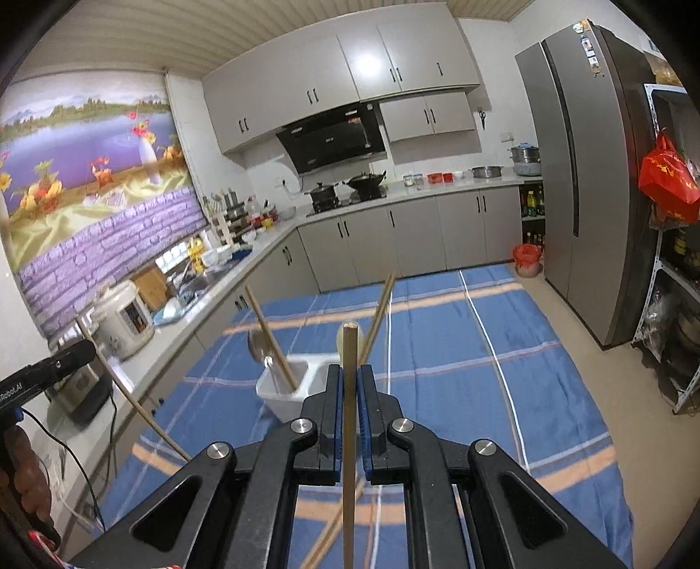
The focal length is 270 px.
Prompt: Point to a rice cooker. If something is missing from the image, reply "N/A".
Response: (122,319)

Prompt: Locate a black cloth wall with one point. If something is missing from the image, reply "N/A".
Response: N/A

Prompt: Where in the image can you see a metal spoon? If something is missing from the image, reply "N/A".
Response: (258,345)

